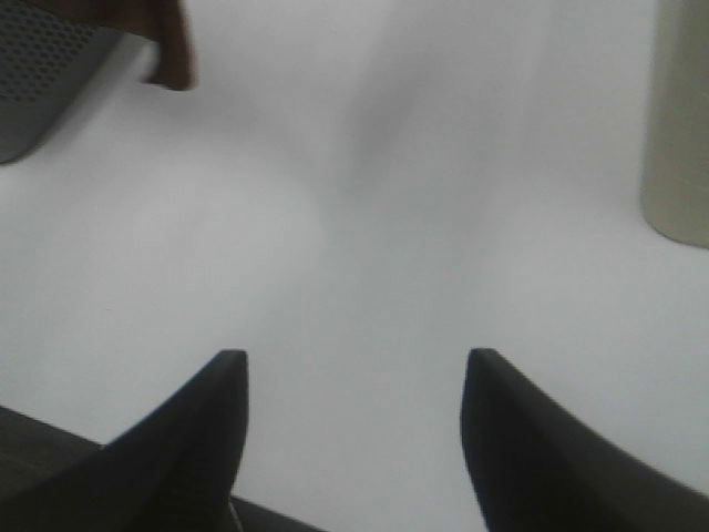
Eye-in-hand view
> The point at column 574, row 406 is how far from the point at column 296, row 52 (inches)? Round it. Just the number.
16
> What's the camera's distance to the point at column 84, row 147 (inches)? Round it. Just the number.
19
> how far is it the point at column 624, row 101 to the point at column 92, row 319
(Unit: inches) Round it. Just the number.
17
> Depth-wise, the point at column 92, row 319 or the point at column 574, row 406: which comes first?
point at column 574, row 406
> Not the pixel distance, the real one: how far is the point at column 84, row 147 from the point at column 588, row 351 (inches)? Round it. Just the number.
17
